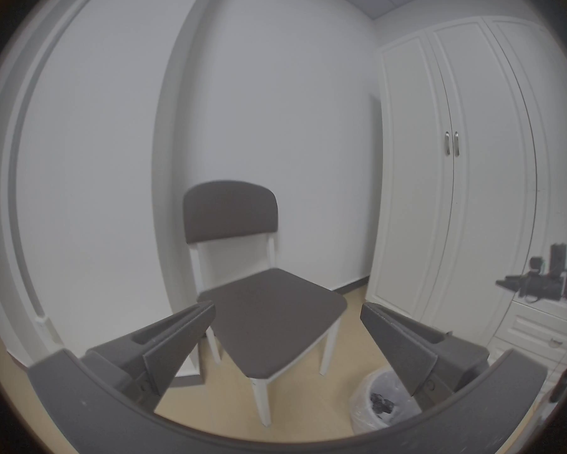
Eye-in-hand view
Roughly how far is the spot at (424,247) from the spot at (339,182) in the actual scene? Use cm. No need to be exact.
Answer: 61 centimetres
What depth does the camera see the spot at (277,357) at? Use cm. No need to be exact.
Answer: 29 centimetres
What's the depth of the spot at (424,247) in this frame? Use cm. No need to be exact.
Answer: 65 centimetres
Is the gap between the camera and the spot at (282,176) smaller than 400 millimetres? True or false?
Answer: false
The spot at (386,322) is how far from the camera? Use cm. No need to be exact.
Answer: 6 centimetres
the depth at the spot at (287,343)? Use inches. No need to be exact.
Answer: 13 inches
